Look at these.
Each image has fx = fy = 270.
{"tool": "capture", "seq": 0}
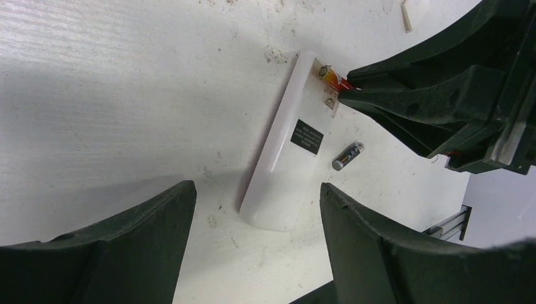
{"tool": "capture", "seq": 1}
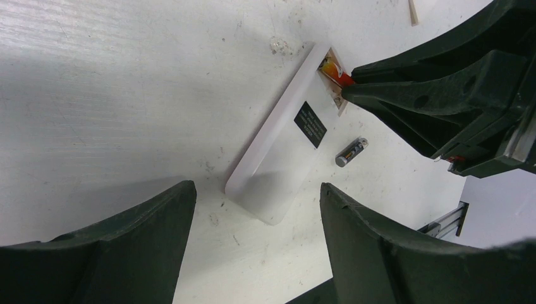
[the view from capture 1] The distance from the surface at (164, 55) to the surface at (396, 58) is 0.14m.
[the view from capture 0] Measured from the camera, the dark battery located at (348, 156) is 0.27m away.
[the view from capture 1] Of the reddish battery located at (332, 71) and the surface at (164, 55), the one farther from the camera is the reddish battery located at (332, 71).
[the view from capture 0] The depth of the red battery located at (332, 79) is 0.21m.
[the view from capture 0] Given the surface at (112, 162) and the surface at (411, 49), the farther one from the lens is the surface at (411, 49).
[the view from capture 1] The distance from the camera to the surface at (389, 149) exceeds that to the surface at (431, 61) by 0.18m.
